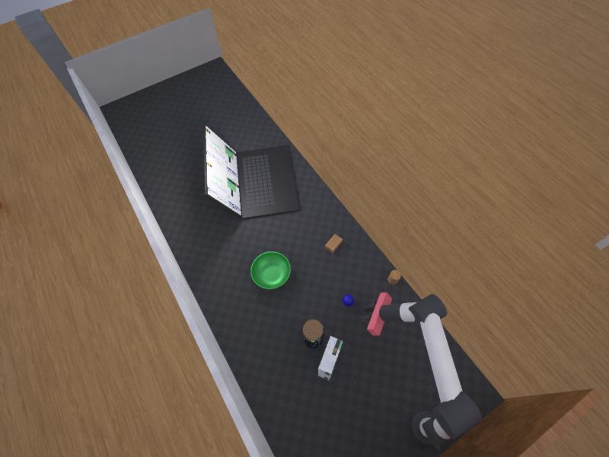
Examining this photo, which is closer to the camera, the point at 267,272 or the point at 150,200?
the point at 267,272

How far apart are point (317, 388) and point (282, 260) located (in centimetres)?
44.3

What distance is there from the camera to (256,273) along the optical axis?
4.194 feet

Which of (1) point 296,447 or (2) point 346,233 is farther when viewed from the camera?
(2) point 346,233

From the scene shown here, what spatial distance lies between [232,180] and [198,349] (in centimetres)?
114.4

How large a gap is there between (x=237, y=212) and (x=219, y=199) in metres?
0.105

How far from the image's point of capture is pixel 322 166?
2659 mm

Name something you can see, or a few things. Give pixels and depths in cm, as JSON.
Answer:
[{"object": "block", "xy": [333, 243], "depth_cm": 131.7}, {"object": "bowl", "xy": [270, 270], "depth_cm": 129.4}, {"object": "jar", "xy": [313, 333], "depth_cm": 105.3}, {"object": "laptop", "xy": [248, 178], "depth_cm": 148.5}]

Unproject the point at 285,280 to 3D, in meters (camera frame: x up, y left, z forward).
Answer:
(-0.183, 0.065, 1.237)

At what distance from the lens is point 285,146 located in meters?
1.562

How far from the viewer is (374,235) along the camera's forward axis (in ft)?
7.768

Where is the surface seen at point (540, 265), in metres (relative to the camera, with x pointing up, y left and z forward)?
(-0.234, -1.492, 2.231)

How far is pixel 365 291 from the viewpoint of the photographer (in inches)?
49.14

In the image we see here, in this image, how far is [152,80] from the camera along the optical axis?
1784 mm

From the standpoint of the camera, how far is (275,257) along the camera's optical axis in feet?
4.270

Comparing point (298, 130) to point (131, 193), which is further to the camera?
point (298, 130)

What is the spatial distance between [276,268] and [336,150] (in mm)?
1656

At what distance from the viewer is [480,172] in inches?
101.85
